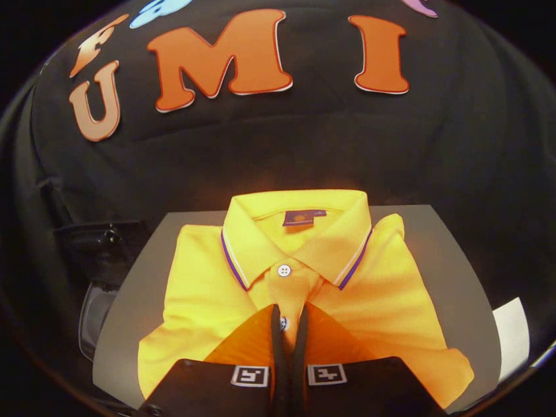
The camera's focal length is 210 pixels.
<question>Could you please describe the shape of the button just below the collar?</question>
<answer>The button is round.</answer>
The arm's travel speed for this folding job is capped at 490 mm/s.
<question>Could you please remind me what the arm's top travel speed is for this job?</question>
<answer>The arm's travel speed is capped at 490 mm/s.</answer>
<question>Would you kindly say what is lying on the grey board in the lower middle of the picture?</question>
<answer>It is a yellow polo shirt with a collar.</answer>
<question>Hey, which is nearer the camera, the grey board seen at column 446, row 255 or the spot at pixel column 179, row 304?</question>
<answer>the spot at pixel column 179, row 304</answer>
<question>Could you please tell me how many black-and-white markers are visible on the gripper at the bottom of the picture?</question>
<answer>Two markers.</answer>
